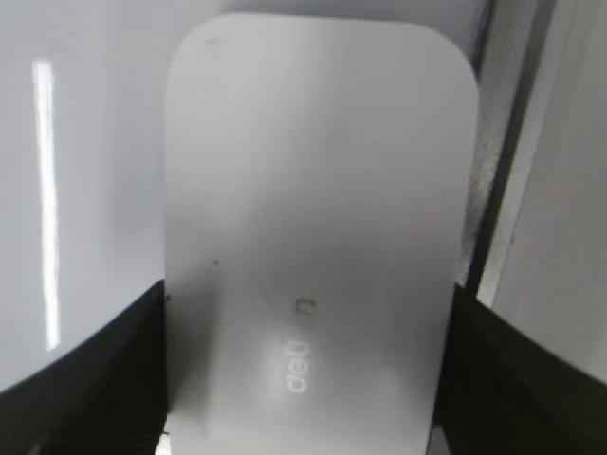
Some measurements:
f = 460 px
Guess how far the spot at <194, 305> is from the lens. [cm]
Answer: about 10.0 cm
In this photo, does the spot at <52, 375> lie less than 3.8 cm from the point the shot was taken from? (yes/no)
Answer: no
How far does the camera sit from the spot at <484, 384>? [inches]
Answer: about 3.4 in
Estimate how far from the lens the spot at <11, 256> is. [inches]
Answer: about 5.7 in
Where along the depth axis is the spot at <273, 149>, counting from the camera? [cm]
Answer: about 9.4 cm
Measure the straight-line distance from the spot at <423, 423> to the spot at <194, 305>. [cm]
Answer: about 5.6 cm
